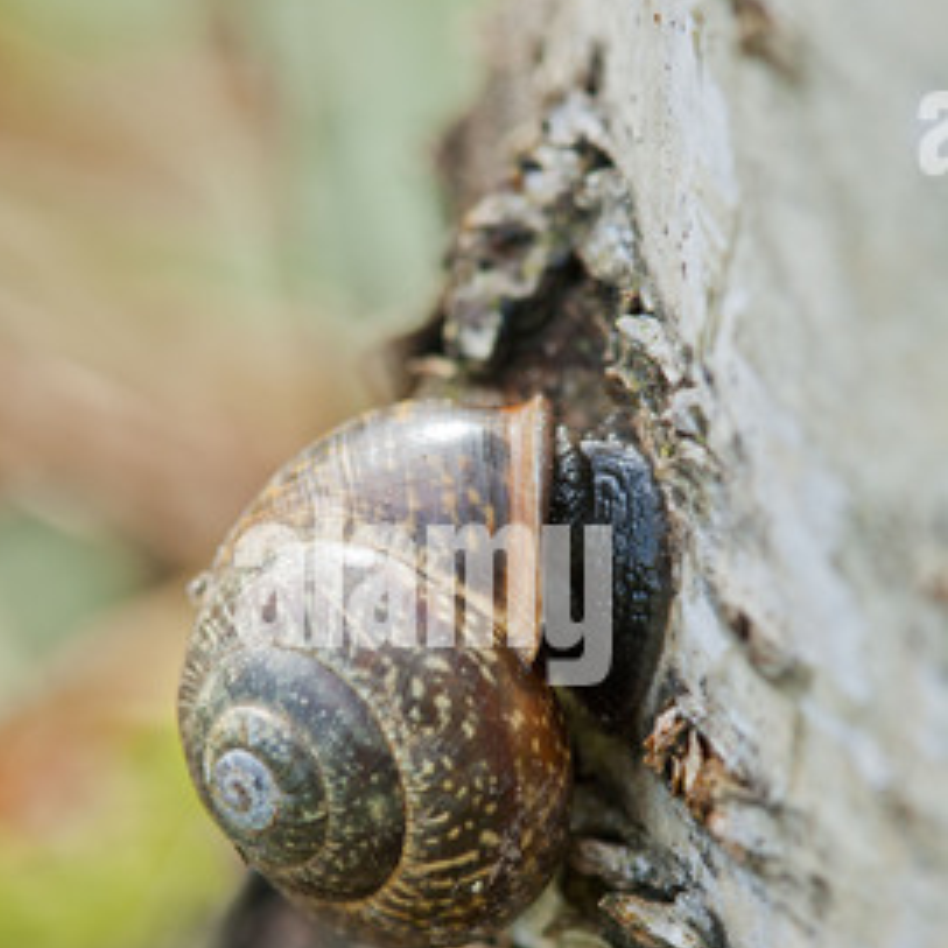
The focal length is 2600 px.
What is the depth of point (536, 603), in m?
0.098
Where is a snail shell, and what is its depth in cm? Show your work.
Pixel: (376, 715)
Edge pixels: (383, 939), (397, 407)
Apparent span = sqrt((397 - 383)**2 + (939 - 407)**2) = 532 px
Physical span ~ 2.0 cm
Depth = focal length * physical span / apparent span = 2600 * 2.0 / 532 = 9.8 cm
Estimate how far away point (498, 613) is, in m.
0.097
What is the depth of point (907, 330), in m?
0.074
